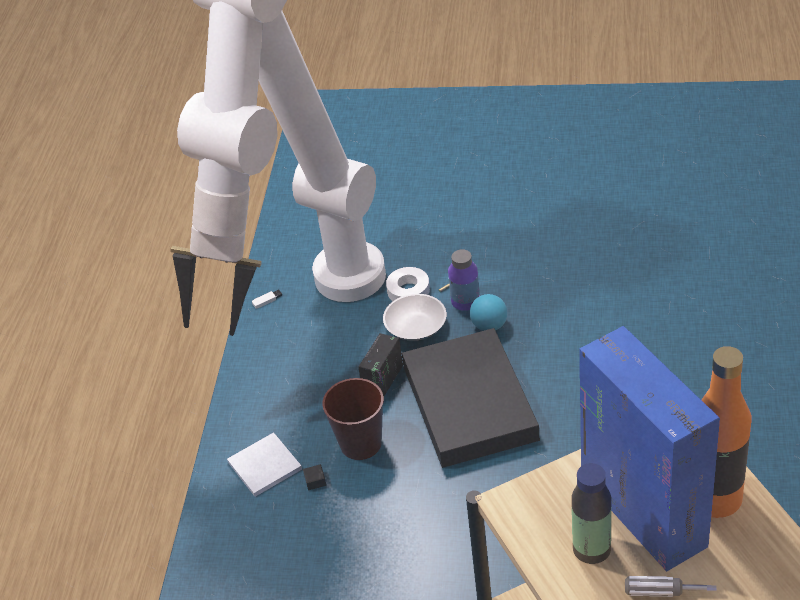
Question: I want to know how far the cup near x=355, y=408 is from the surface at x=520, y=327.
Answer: 0.30m.

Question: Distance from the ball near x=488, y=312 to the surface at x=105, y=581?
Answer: 1.01m.

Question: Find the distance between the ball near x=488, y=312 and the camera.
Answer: 2.10m.

